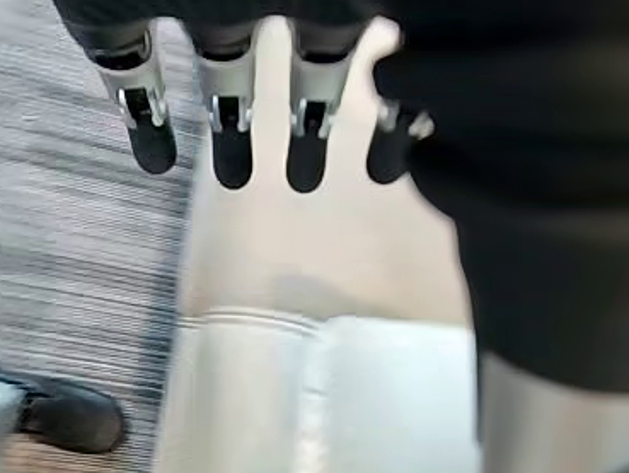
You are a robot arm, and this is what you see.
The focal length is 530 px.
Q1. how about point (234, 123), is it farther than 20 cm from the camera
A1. Nope.

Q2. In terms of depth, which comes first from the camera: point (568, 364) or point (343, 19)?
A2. point (568, 364)

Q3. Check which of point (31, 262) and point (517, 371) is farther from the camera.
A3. point (31, 262)

